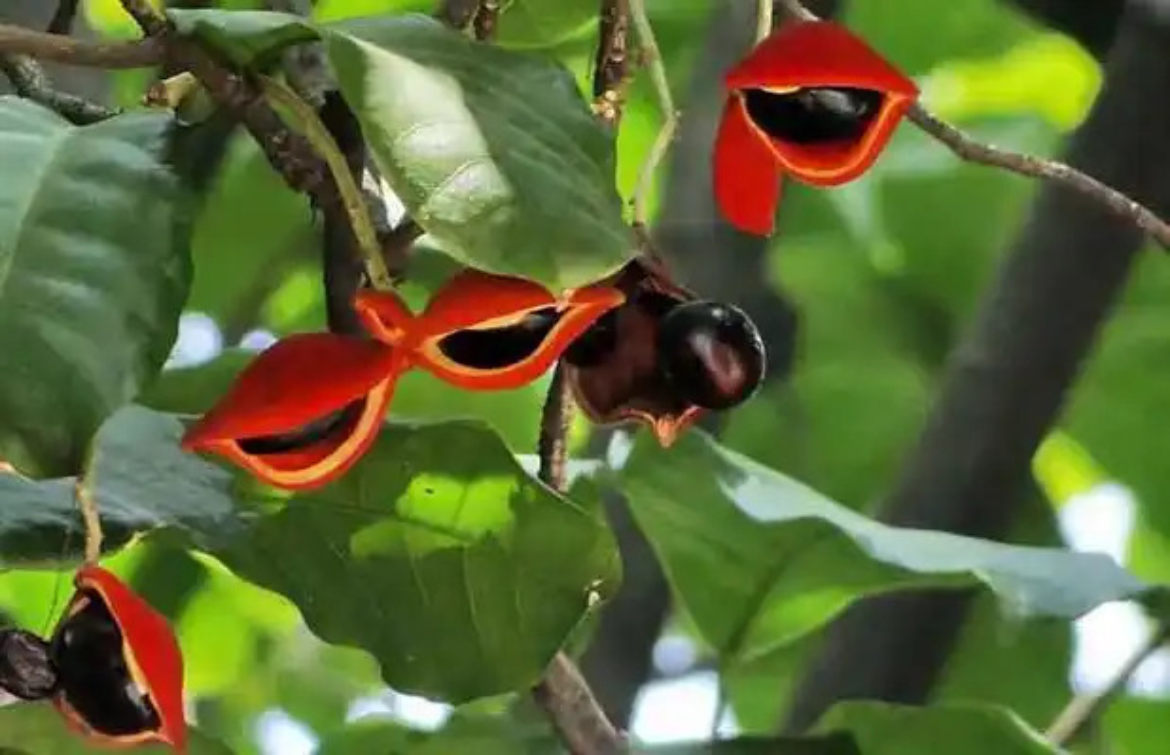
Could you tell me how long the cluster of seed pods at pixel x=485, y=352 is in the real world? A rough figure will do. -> around 9 centimetres
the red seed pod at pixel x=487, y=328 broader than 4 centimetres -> no
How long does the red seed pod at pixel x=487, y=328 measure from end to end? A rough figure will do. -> around 4 centimetres
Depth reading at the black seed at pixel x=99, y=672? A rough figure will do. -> around 51 centimetres
